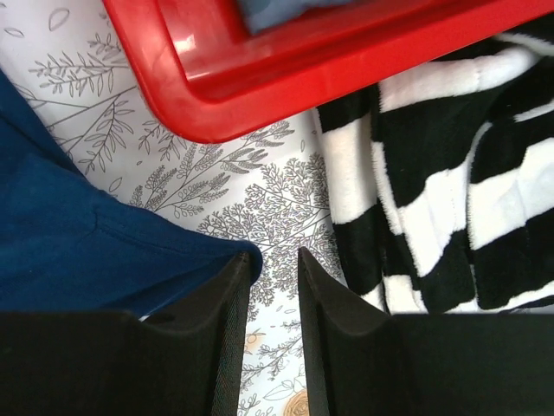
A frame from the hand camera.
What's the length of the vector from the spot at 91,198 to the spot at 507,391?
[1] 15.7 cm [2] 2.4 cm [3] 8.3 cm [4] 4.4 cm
1
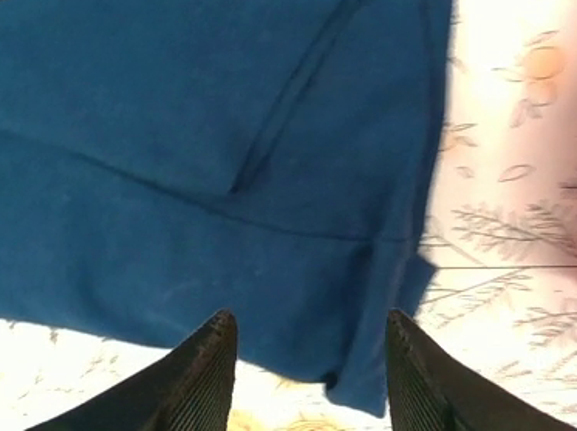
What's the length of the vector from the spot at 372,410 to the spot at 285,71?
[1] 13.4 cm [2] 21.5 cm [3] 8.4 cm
1
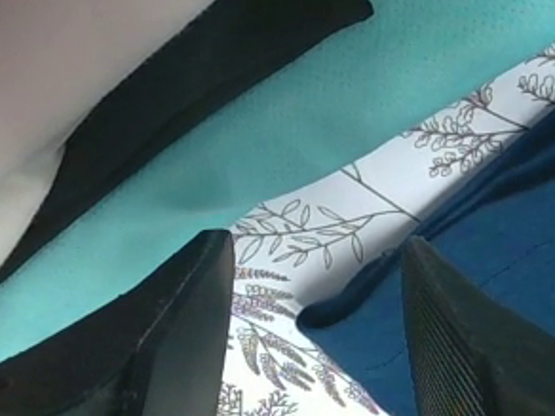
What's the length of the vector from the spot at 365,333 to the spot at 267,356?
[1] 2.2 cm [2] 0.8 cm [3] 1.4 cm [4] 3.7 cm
4
